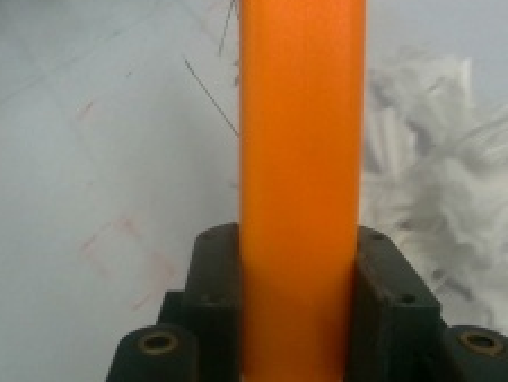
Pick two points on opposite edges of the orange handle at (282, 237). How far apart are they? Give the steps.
Actual size ~ 2.1 cm
Opposite edges: (242, 237), (355, 237)
Size in the image = 355 - 242 = 113 px
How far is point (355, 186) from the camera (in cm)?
8.8
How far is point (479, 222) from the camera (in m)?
0.20
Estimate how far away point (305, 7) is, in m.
0.08
